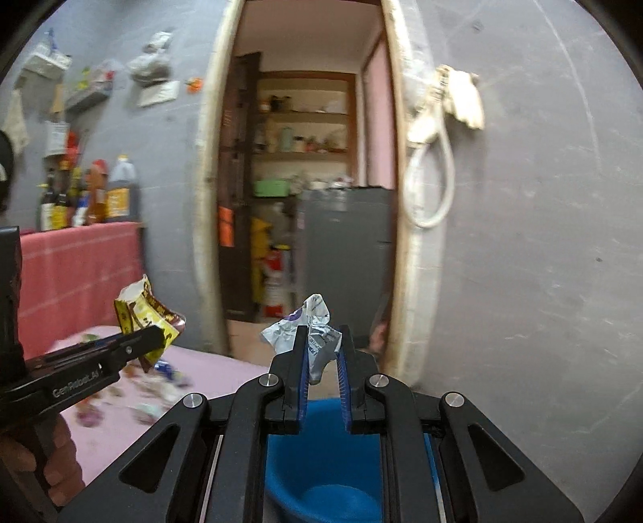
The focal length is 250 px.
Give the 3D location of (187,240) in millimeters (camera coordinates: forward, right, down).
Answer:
(738, -435, -92)

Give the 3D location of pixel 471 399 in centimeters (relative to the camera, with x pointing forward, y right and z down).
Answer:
(56.4, 46.1, 39.6)

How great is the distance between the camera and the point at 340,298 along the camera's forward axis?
122.1cm

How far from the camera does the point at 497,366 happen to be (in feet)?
1.584

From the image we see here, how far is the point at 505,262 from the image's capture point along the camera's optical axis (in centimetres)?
49.0

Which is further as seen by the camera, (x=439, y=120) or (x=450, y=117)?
(x=450, y=117)

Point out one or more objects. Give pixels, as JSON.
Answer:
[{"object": "bucket", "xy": [322, 483]}, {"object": "crumpled wrapper", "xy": [314, 330]}]

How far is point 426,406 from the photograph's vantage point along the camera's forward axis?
0.066 metres

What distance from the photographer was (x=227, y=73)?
0.680m

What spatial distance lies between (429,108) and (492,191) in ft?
1.036

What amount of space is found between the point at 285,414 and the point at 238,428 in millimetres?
17

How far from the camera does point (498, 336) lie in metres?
0.501

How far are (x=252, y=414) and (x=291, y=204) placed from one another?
1.685 m

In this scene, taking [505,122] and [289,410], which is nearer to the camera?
[289,410]

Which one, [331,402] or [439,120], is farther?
[439,120]

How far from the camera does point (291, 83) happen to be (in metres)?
1.749

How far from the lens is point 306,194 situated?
1.087 meters

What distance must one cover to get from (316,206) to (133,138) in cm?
85.4
